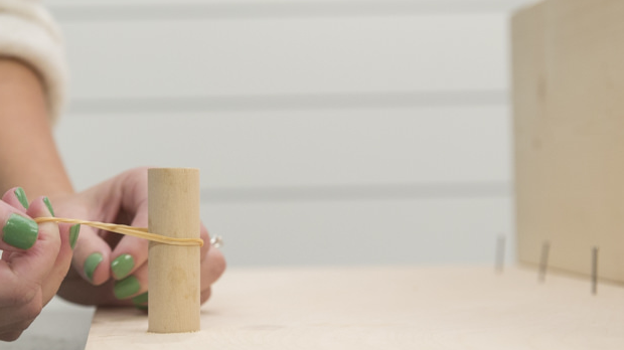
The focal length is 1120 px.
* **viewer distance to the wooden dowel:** 521 millimetres
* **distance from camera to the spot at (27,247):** 472 millimetres
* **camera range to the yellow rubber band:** 515 millimetres
